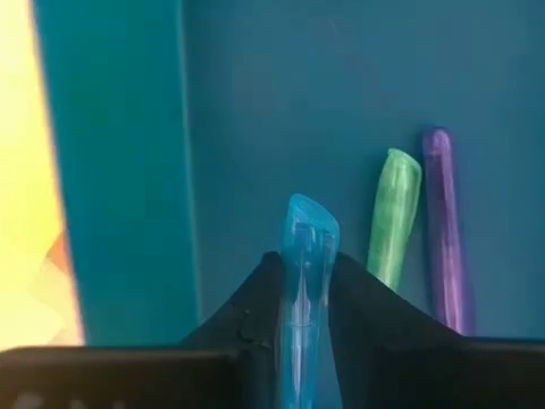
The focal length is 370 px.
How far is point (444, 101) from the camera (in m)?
0.131
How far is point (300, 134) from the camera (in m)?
0.138
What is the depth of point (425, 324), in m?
0.065
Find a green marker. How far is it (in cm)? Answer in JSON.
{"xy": [394, 216], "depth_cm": 13.0}
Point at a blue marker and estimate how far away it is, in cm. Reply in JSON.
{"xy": [304, 283], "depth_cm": 10.1}
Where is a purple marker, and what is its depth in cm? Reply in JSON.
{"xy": [443, 227], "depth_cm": 13.3}
